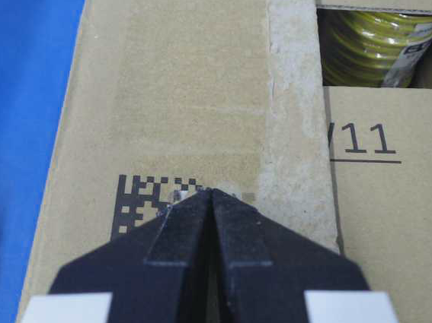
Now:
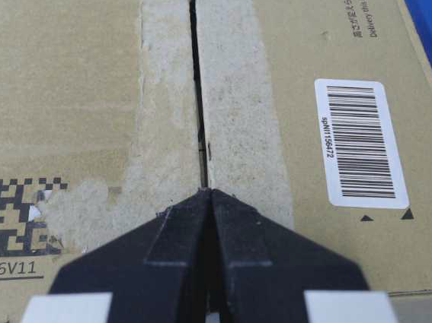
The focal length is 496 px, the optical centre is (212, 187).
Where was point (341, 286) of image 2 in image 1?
on the gripper
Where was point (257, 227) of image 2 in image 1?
on the gripper
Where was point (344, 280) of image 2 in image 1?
on the gripper
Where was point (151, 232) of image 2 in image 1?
on the gripper
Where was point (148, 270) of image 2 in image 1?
on the gripper
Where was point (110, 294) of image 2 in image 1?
on the gripper
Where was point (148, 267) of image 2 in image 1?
on the gripper
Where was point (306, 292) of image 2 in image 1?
on the gripper
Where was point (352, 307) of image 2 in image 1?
on the gripper
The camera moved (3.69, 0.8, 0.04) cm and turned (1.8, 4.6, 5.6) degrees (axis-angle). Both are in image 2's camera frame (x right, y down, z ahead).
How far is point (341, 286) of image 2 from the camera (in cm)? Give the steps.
Match in image 1: it moves with the camera, so can't triangulate
Depth ≈ 8.6 cm
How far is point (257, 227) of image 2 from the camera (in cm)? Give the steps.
Match in image 1: it moves with the camera, so can't triangulate
Depth ≈ 11.8 cm
